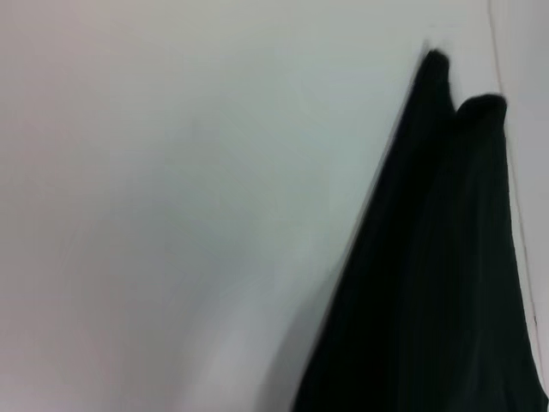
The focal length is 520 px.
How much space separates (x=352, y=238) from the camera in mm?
214

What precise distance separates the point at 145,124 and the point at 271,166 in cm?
5.2

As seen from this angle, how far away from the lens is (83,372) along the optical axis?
0.380 feet

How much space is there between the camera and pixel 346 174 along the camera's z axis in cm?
20.7

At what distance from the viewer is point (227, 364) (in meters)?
0.155

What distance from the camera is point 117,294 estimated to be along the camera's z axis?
0.400 ft

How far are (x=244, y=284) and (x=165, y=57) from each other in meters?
0.070

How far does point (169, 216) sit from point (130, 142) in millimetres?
22

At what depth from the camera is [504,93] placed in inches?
15.27

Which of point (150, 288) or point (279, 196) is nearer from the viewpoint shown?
point (150, 288)

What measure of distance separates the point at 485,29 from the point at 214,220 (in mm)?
274

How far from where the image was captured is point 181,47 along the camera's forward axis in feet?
0.436

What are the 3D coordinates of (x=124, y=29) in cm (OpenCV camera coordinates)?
(-3.2, -4.1, 11.9)

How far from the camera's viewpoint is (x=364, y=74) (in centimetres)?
21.3

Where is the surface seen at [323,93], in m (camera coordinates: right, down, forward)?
(0.020, -0.042, 0.189)

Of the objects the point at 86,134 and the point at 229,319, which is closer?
the point at 86,134

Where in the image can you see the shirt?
(428, 283)

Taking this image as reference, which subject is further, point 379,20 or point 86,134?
point 379,20
